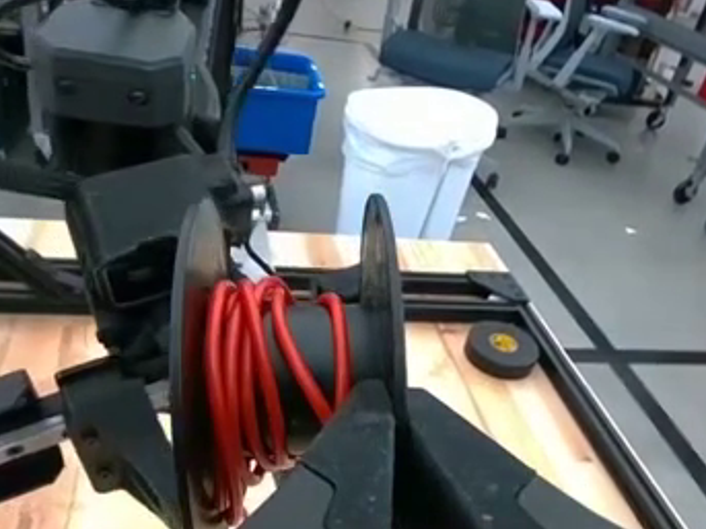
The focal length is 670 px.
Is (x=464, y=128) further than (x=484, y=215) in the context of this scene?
No

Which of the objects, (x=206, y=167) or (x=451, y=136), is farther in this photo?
(x=451, y=136)

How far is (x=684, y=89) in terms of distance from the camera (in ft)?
11.74

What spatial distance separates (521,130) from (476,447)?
4023 millimetres

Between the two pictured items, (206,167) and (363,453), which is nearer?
(363,453)

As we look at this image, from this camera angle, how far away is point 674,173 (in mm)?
3718

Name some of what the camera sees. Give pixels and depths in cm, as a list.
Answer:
- small black reel [272, 371]: 12.1 cm

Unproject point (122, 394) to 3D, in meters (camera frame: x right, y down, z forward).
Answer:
(-0.083, 0.047, 0.235)

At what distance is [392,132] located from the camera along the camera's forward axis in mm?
1772

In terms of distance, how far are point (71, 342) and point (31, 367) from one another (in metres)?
0.04

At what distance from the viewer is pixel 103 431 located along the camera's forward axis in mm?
229

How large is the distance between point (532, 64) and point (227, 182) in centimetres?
344.4

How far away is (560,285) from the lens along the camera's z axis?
248.4 centimetres

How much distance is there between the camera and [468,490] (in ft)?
0.23

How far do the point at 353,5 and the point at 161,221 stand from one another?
17.243ft

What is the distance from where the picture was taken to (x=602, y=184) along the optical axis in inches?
134.37

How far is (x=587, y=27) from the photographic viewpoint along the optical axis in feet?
11.51

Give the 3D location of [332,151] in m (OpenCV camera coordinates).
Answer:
(-0.099, -0.513, 3.065)
